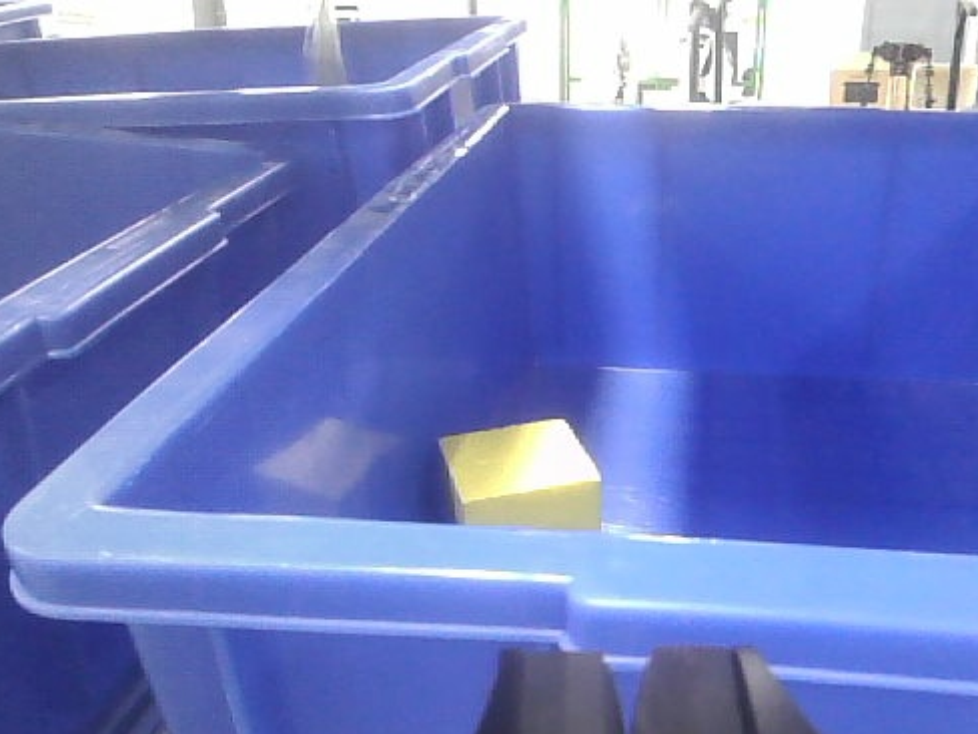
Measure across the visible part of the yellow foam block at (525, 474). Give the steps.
True size ≈ 6.3 cm
Opposite edges: (449, 474), (598, 474)
Apparent size = 598 - 449 = 149 px
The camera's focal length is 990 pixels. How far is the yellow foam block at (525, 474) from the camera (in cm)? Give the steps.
Depth = focal length * true size / apparent size = 990 * 6.3 / 149 = 41.9 cm
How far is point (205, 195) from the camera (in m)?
0.430
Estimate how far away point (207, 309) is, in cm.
43.6
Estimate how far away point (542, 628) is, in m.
0.188
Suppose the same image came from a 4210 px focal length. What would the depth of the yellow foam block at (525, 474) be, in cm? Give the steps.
Depth = focal length * true size / apparent size = 4210 * 6.3 / 149 = 178.0 cm
